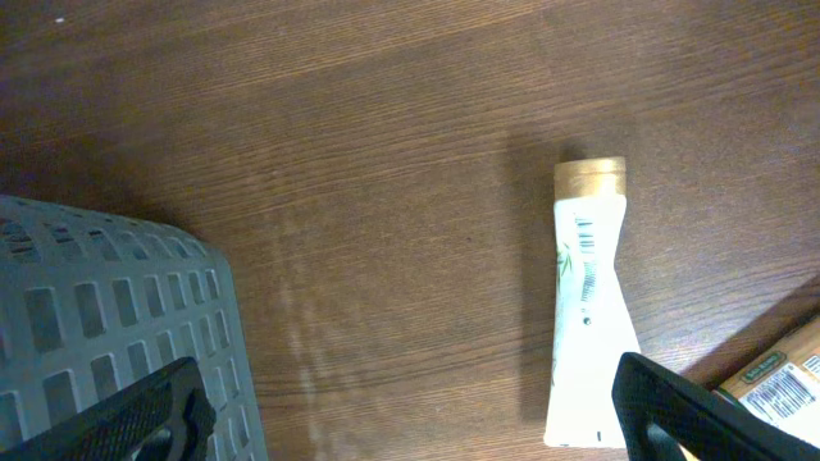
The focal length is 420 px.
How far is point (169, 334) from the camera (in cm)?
24.6
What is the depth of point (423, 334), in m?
0.344
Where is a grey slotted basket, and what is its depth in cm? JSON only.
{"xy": [118, 296], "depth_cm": 21.4}
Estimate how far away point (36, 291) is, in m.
0.171
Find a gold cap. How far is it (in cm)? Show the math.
Pixel: (593, 177)
Edge pixels: (555, 181), (625, 174)
Apparent size = sqrt((625 - 555)**2 + (181 - 174)**2) = 70 px
Real size ~ 4.7 cm
Distance = focal length * real size / apparent size = 420 * 4.7 / 70 = 28.2 cm
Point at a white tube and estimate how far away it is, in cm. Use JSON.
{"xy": [596, 337], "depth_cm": 29.7}
